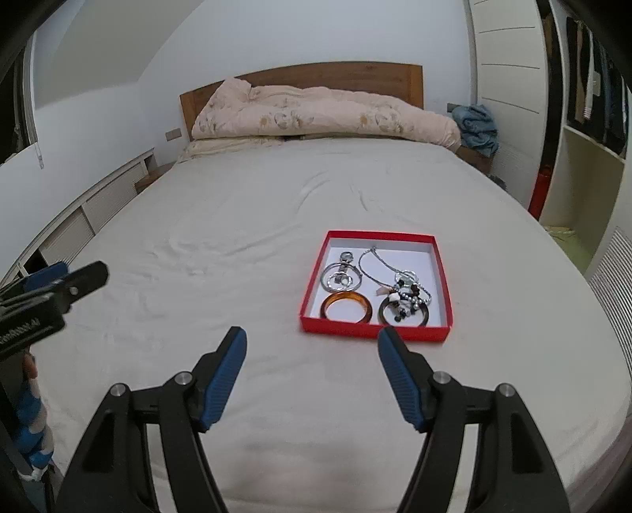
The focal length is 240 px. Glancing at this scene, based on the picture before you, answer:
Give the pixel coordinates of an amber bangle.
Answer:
(347, 309)

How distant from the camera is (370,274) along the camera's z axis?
40.3 centimetres

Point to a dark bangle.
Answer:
[404, 314]

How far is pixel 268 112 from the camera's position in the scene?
119.9cm

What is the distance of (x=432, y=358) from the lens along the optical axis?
273mm

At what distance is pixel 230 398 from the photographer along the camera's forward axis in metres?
0.263

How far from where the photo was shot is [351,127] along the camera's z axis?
1.149 meters

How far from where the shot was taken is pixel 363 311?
0.346 m

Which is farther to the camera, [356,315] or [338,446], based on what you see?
[356,315]

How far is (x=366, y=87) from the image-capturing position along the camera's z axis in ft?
4.334

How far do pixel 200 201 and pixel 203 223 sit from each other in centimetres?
17.8

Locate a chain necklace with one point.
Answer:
(381, 263)

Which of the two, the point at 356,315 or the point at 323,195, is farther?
the point at 323,195

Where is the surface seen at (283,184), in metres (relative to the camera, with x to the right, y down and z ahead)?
(-0.094, -0.259, 0.753)

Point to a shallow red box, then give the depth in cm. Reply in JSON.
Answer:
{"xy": [440, 277], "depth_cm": 34.5}

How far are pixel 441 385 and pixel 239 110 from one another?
5.425ft

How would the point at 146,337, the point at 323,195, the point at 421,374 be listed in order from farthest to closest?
the point at 323,195 → the point at 146,337 → the point at 421,374

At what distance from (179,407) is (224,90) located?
181.6cm

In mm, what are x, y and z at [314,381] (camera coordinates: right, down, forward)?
(2, 145, 277)

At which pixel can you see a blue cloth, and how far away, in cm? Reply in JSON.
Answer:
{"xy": [476, 124], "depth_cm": 114.9}

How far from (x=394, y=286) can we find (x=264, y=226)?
33.7cm

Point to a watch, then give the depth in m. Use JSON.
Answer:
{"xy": [342, 274], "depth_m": 0.411}

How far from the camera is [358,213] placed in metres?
0.573
